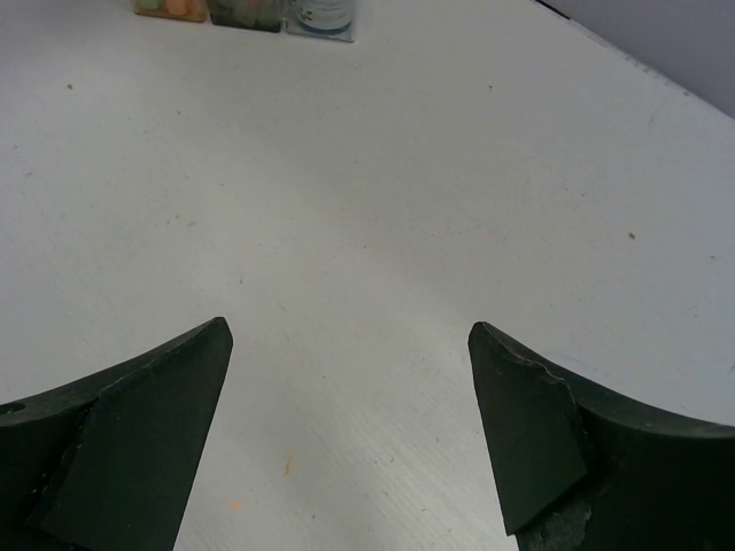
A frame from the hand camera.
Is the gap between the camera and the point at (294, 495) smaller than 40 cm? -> Yes.
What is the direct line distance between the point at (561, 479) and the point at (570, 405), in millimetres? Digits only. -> 14
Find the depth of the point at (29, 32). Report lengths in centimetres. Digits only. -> 44.2
